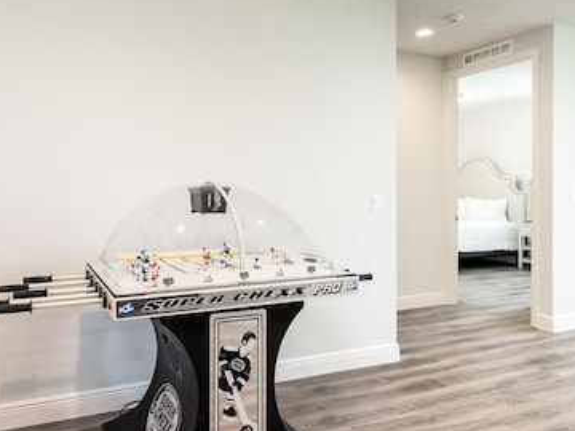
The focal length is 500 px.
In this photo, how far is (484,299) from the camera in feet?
18.3

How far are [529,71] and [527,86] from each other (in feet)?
3.75

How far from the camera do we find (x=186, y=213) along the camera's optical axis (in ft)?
7.68

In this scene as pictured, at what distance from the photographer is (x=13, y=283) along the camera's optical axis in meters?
2.37

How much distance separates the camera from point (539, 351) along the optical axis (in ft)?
12.6

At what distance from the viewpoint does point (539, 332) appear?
14.3 feet

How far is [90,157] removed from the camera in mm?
2516

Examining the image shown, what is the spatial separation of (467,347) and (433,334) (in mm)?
337

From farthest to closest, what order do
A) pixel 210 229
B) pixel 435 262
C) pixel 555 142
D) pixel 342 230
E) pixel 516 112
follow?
1. pixel 516 112
2. pixel 435 262
3. pixel 555 142
4. pixel 342 230
5. pixel 210 229

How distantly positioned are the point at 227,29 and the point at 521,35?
289cm

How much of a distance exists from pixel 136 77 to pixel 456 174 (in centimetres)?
357

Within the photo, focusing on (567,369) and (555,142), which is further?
(555,142)

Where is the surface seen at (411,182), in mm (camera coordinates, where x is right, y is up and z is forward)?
(1173, 322, 4987)

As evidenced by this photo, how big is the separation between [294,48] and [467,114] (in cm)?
657

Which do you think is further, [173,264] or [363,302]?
[363,302]

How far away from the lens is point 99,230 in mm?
2552

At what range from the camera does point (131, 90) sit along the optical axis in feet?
8.58

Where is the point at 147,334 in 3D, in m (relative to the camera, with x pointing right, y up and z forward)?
(-0.78, -0.66, 2.72)

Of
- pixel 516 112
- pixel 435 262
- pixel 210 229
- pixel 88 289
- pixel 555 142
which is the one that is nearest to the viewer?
pixel 88 289

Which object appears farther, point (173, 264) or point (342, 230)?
point (342, 230)

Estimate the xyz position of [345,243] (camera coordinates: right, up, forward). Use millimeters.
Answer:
(364, -178, 3306)

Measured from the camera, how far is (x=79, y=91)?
97.6 inches

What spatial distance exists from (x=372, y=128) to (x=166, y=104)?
4.62 feet
